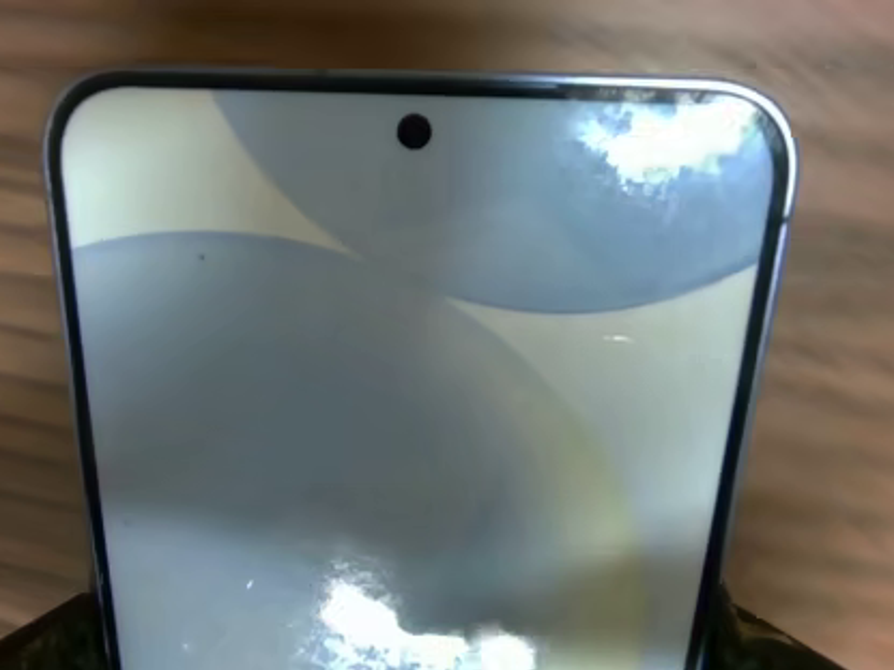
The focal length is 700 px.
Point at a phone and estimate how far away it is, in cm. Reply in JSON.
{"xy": [413, 430], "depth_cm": 7.7}
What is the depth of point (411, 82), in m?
0.068
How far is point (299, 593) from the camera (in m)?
0.084
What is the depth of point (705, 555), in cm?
8.0
